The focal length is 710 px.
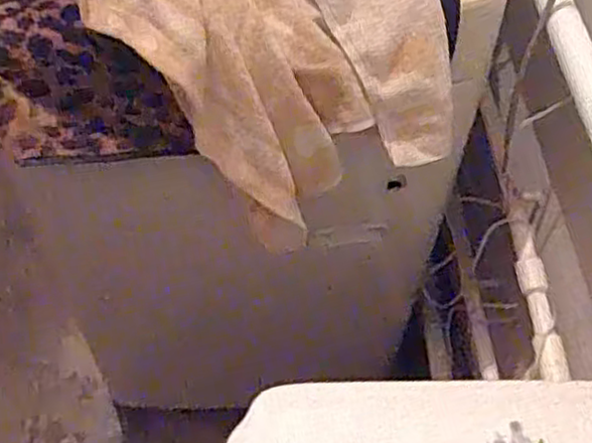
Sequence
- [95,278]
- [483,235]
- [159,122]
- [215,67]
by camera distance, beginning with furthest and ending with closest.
[95,278], [483,235], [159,122], [215,67]

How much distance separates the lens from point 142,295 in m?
1.35

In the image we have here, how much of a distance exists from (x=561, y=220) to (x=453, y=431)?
317 mm

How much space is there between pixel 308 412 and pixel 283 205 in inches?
6.22

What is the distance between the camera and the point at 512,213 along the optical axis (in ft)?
2.59

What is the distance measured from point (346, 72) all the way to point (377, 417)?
254 millimetres

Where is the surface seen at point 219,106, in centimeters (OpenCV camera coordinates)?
(-5.8, -8.8, 52.8)

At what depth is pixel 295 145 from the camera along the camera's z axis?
0.58 m

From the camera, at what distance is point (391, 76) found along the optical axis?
537 mm

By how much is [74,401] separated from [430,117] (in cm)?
88.6

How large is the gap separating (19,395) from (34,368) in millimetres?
46

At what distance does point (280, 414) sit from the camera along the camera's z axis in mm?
544

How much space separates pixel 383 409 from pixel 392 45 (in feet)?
0.88

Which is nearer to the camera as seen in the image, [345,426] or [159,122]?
[345,426]

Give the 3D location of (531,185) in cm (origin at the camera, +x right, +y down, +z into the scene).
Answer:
(25.8, -4.3, 79.2)

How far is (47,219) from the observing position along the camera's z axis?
1367 mm

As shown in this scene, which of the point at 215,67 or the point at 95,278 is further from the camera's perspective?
the point at 95,278

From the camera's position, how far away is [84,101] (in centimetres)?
58.3

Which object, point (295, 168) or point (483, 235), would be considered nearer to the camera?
point (295, 168)

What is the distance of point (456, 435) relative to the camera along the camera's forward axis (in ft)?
1.77

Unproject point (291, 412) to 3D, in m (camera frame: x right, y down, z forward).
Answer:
(-0.004, 0.135, 0.546)

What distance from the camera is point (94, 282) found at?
1.34 m

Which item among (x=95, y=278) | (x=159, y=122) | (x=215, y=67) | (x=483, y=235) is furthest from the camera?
(x=95, y=278)
